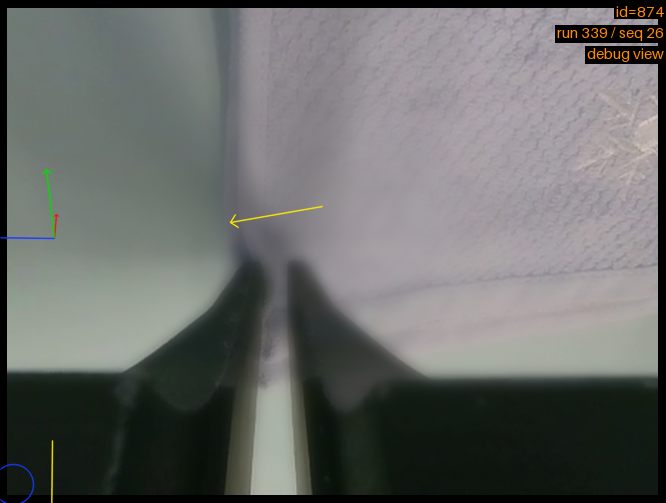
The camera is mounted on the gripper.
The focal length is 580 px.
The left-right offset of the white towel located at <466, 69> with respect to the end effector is 4.7 centimeters right.
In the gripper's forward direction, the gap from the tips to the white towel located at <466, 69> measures 3.2 centimeters.
